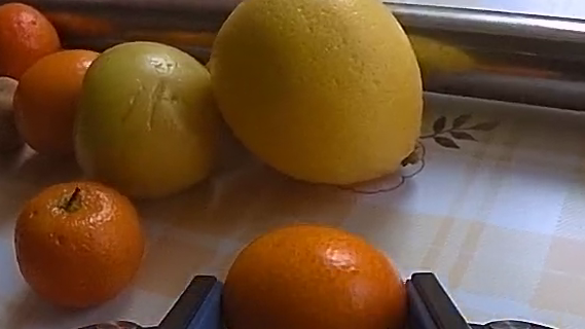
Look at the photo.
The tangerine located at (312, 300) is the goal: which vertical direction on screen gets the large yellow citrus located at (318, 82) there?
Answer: down
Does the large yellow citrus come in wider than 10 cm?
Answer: no
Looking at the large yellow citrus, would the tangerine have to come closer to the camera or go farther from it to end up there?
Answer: farther
